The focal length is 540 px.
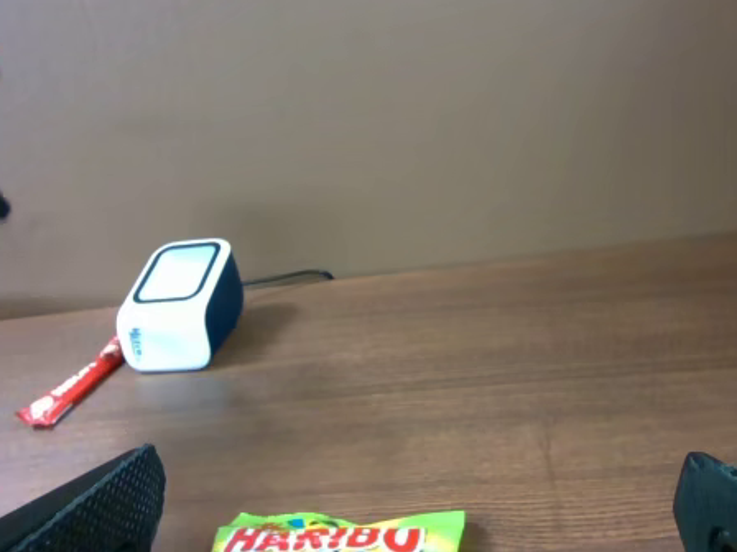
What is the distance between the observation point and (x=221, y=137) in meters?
0.60

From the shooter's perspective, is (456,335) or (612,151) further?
(612,151)

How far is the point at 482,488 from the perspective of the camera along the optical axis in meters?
0.32

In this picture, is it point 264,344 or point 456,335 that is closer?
point 456,335

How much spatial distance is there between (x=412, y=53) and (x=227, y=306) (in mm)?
315

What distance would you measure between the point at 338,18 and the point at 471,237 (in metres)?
0.27

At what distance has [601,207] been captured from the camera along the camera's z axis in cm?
58.5

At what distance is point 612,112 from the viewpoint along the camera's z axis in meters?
0.54

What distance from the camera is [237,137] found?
59.7 cm

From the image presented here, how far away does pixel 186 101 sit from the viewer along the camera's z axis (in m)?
0.59

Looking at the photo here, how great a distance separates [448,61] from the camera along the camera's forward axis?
1.765 ft

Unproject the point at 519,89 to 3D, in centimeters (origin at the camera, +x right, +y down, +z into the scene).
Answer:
(15.7, -19.4, 54.2)

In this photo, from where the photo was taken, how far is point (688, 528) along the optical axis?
0.09 m

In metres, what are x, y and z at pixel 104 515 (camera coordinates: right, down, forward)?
(-0.038, 0.035, 0.081)

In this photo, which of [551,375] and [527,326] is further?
[527,326]

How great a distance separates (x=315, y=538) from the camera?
27.0 cm

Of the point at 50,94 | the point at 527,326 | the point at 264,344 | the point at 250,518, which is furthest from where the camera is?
the point at 50,94

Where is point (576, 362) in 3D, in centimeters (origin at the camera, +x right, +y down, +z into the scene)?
(16.8, 7.0, 41.6)

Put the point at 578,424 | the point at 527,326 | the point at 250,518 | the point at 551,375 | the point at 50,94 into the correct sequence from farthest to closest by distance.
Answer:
the point at 50,94 > the point at 527,326 > the point at 551,375 > the point at 578,424 > the point at 250,518

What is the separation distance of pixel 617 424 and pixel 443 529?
6.03 inches

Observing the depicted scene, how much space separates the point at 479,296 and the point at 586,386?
17.8 centimetres

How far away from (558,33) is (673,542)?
1.506 ft

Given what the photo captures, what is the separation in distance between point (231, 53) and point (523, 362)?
42.1 cm
